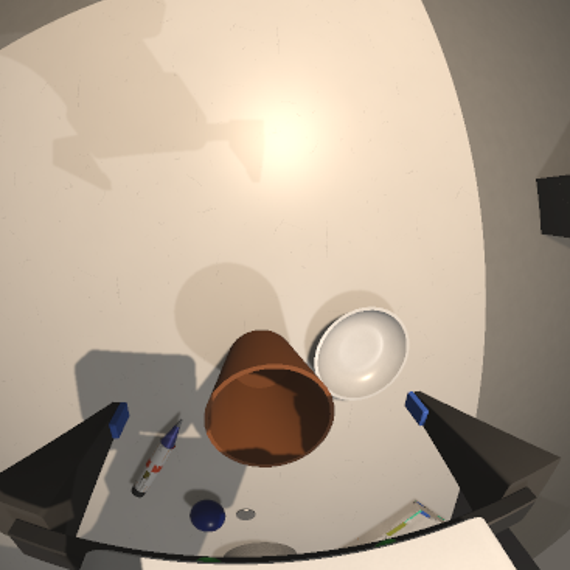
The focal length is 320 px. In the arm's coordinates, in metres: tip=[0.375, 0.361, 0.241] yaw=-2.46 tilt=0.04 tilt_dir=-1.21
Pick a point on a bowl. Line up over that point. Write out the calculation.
Bowl: at (362, 353)
Where the gripper would land: (250, 293)
Offset right in the image ≈ 0.107 m
Offset up in the image ≈ -0.062 m
Image right, in the arm's axes = (cos(yaw), sin(yaw)) = (cos(-2.46), sin(-2.46)) = (-0.777, -0.630)
Image up, in the arm's axes = (-sin(yaw), cos(yaw)) = (0.630, -0.777)
Move = offset right · image right + offset up · image up = 0.107 · (-0.777, -0.630) + (-0.062) · (0.630, -0.777) = (-0.122, -0.019) m
Target = tip + move = (0.375, 0.361) + (-0.122, -0.019) = (0.253, 0.342) m
Length of the move = √((-0.122)² + (-0.019)²) = 0.123 m
Lined up already (within 0.02 m)? 0.123 ≥ 0.02, so no
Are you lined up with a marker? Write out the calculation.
Marker: at (156, 462)
Where the gripper would land: (250, 293)
Offset right in the image ≈ -0.102 m
Offset up in the image ≈ -0.181 m
Image right, in the arm's axes = (cos(yaw), sin(yaw)) = (cos(-2.46), sin(-2.46)) = (-0.777, -0.630)
Image up, in the arm's axes = (-sin(yaw), cos(yaw)) = (0.630, -0.777)
Move = offset right · image right + offset up · image up = -0.102 · (-0.777, -0.630) + (-0.181) · (0.630, -0.777) = (-0.035, 0.205) m
Target = tip + move = (0.375, 0.361) + (-0.035, 0.205) = (0.340, 0.566) m
Length of the move = √((-0.035)² + 0.205²) = 0.208 m
Lined up (within 0.02 m)? 0.208 ≥ 0.02, so no
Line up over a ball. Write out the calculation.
Ball: at (207, 516)
Where the gripper would land: (250, 293)
Offset right in the image ≈ -0.051 m
Offset up in the image ≈ -0.253 m
Image right, in the arm's axes = (cos(yaw), sin(yaw)) = (cos(-2.46), sin(-2.46)) = (-0.777, -0.630)
Image up, in the arm's axes = (-sin(yaw), cos(yaw)) = (0.630, -0.777)
Move = offset right · image right + offset up · image up = -0.051 · (-0.777, -0.630) + (-0.253) · (0.630, -0.777) = (-0.120, 0.229) m
Target = tip + move = (0.375, 0.361) + (-0.120, 0.229) = (0.255, 0.590) m
Length of the move = √((-0.120)² + 0.229²) = 0.259 m
Lined up already (within 0.02 m)? 0.259 ≥ 0.02, so no
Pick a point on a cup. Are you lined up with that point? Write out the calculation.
Cup: at (267, 404)
Where the gripper would land: (250, 293)
Offset right in the image ≈ 0.014 m
Offset up in the image ≈ -0.096 m
Image right, in the arm's axes = (cos(yaw), sin(yaw)) = (cos(-2.46), sin(-2.46)) = (-0.777, -0.630)
Image up, in the arm's axes = (-sin(yaw), cos(yaw)) = (0.630, -0.777)
Move = offset right · image right + offset up · image up = 0.014 · (-0.777, -0.630) + (-0.096) · (0.630, -0.777) = (-0.071, 0.066) m
Target = tip + move = (0.375, 0.361) + (-0.071, 0.066) = (0.304, 0.427) m
Length of the move = √((-0.071)² + 0.066²) = 0.097 m
Lined up (within 0.02 m)? 0.097 ≥ 0.02, so no
